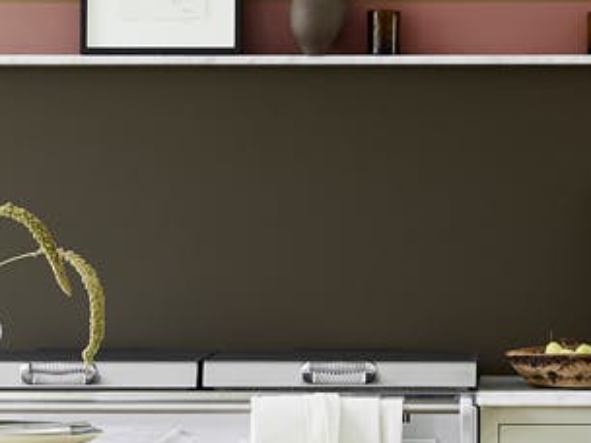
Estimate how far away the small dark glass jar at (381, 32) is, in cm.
486.7
